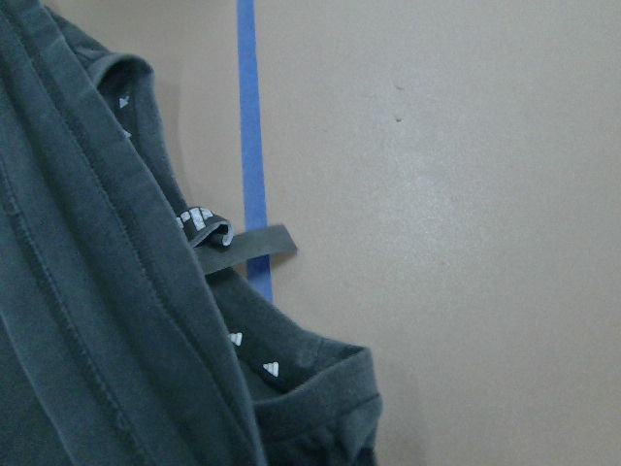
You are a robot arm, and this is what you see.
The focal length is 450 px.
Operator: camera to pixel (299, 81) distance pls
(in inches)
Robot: 9.3 in
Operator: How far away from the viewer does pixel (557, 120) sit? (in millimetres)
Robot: 224 mm
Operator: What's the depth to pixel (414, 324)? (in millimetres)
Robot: 179 mm
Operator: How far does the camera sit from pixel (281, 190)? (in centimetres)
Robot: 20.7 cm
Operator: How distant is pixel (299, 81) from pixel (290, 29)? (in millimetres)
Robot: 39 mm
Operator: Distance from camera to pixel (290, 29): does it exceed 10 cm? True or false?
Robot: True
